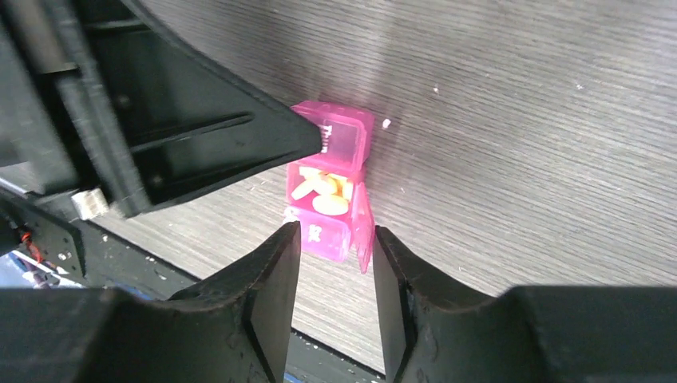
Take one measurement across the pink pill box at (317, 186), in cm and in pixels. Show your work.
Real span: about 4.4 cm
Opposite edges: (287, 185), (366, 188)
Span in pixels = sqrt((366 - 287)^2 + (188 - 185)^2) = 79 px
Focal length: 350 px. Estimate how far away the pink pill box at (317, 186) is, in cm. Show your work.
Depth = focal length * real span / span in pixels = 350 * 4.4 / 79 = 19.5 cm
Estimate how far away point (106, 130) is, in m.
0.109
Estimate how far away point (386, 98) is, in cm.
16.9
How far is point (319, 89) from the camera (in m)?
0.179
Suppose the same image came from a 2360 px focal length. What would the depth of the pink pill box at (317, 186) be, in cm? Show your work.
Depth = focal length * real span / span in pixels = 2360 * 4.4 / 79 = 131.4 cm
